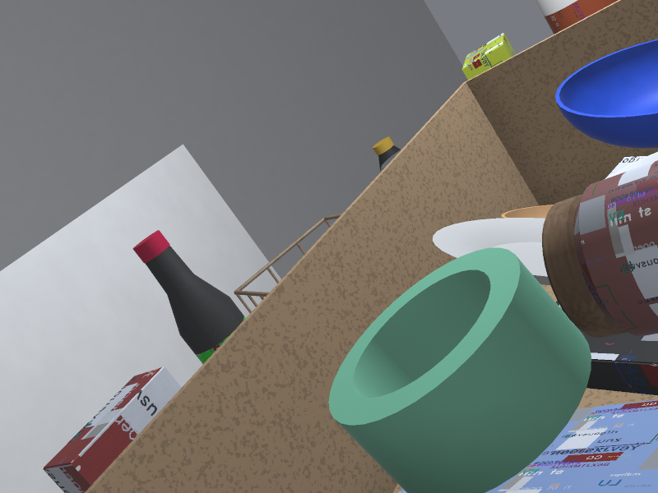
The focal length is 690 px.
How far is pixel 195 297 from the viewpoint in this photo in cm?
64.2

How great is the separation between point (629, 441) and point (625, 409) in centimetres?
4.9

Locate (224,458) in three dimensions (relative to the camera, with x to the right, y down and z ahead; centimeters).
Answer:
(-6.1, 12.4, 40.1)

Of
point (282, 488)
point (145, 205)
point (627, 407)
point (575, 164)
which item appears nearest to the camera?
point (627, 407)

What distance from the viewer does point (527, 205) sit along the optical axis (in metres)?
0.74

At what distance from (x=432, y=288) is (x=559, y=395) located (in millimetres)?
88

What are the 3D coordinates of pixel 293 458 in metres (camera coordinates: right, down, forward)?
(-0.023, 0.135, 0.434)

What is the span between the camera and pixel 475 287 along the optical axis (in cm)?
31.8

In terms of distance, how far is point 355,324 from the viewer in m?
0.51

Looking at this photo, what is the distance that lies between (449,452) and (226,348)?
19.8 cm

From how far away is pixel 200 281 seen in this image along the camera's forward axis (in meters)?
0.65

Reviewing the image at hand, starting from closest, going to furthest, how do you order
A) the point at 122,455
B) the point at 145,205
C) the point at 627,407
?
the point at 627,407, the point at 122,455, the point at 145,205

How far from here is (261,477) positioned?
1.358 feet

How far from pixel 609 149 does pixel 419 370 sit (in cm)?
44.5

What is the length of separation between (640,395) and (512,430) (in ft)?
0.69

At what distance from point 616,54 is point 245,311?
0.67 meters

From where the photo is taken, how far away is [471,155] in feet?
2.25

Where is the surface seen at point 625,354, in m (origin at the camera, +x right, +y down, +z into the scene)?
(0.182, 0.066, 0.421)

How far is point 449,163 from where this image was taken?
0.65 meters

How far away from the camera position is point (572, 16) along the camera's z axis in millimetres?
854

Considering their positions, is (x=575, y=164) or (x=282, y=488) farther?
(x=575, y=164)

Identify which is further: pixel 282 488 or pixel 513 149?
pixel 513 149

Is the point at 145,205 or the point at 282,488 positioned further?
the point at 145,205
